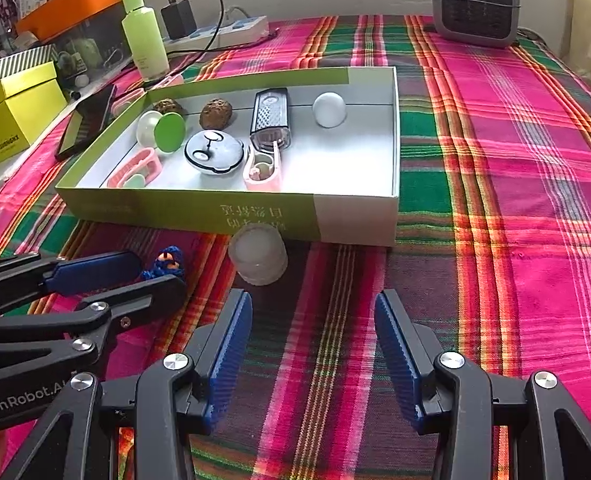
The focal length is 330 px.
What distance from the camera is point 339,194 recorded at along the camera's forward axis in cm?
14.0

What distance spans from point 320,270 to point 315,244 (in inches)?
0.63

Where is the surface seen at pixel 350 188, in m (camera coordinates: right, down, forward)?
(0.033, -0.030, 0.191)

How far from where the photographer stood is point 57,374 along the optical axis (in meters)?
0.073

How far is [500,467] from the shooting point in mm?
86

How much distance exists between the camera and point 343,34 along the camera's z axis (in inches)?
15.46

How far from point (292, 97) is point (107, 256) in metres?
0.190

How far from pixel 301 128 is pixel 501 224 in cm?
15.8

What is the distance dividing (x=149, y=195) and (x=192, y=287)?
0.188 feet

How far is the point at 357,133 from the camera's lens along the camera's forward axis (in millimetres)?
224

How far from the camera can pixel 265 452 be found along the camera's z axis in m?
0.112

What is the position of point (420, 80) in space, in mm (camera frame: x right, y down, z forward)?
(118, -150, 267)

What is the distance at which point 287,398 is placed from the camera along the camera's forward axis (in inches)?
4.94

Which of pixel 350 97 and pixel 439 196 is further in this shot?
pixel 350 97

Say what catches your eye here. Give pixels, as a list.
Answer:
- yellow box (11, 117)

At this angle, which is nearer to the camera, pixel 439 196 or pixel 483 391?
pixel 483 391

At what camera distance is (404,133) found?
21.9 cm

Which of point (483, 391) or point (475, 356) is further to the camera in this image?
point (475, 356)
